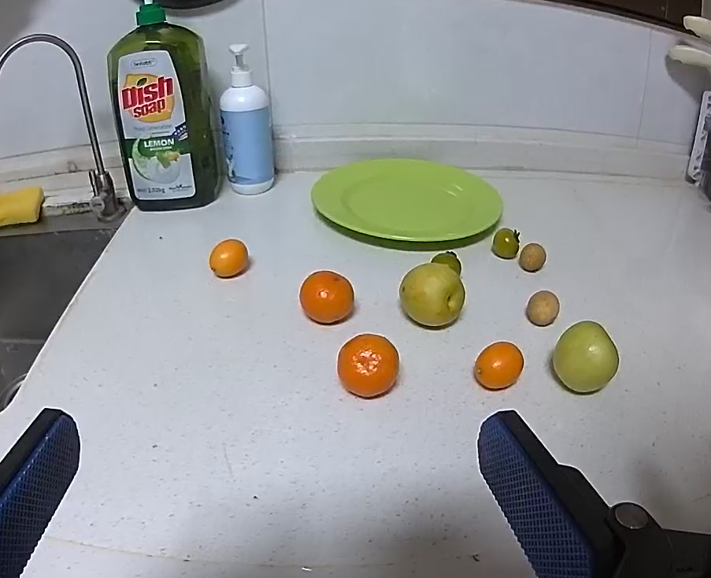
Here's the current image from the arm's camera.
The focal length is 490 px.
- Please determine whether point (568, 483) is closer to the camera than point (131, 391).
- yep
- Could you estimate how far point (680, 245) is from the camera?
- 52.2 centimeters
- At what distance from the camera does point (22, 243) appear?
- 55.6 centimeters
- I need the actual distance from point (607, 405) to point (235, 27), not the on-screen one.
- 59.1 centimeters
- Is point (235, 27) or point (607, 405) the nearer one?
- point (607, 405)
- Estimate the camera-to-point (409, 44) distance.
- 58.8 centimeters
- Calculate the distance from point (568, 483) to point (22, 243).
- 69.8 centimeters
